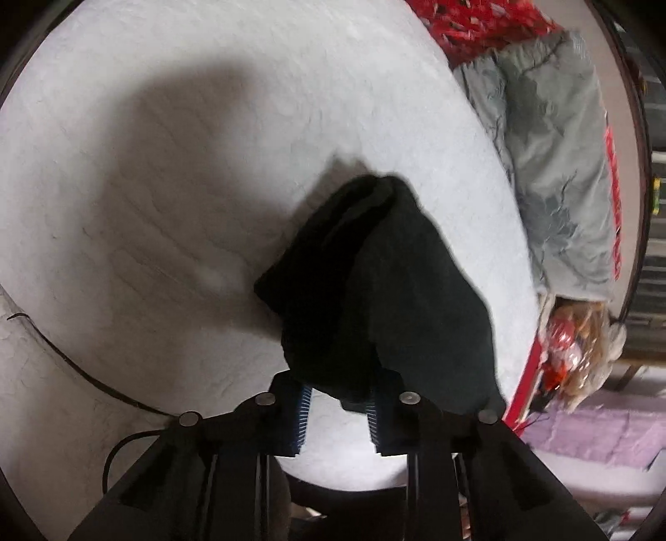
Question: Guess how far point x=255, y=305 is from the lens. Answer in centimetres. Answer in JSON.
Answer: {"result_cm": 14.2}

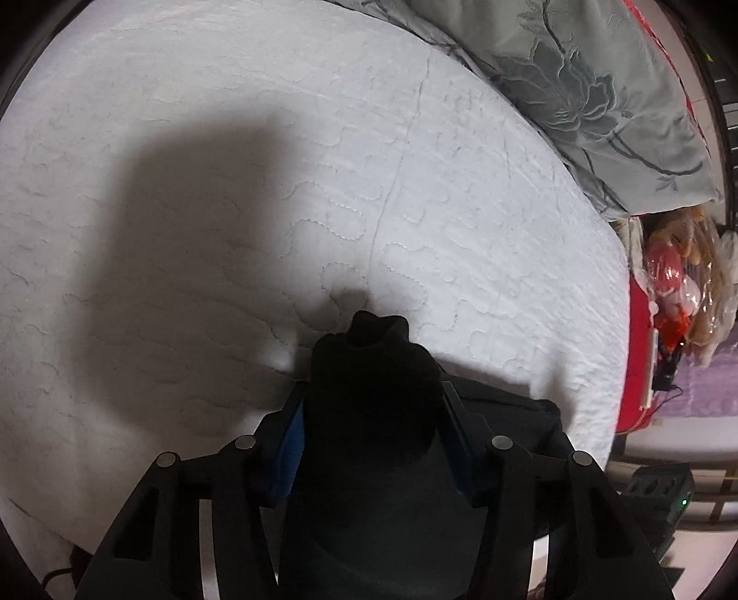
Question: Guess how far point x=253, y=213 is from the lens. Answer in centimetres. Answer in JSON.
Answer: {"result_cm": 10.8}

